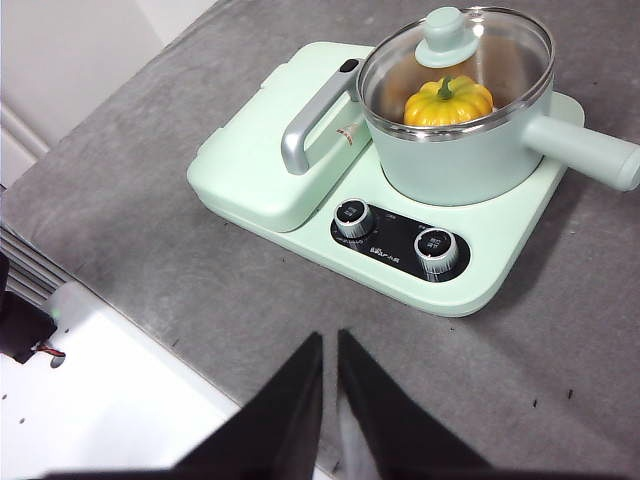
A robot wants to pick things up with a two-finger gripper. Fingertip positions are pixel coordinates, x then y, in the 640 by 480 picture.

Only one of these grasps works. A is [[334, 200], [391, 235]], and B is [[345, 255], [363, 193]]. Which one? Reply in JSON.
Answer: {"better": "A", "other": "blocked"}

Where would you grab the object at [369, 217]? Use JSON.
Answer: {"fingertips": [[337, 240], [373, 207]]}

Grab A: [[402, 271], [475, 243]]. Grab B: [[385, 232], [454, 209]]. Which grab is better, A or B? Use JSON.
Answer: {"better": "A", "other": "misses"}

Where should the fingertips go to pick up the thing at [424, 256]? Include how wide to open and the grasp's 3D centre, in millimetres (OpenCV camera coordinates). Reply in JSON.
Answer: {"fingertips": [[404, 260], [472, 246]], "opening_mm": 55, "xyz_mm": [91, 13, 372]}

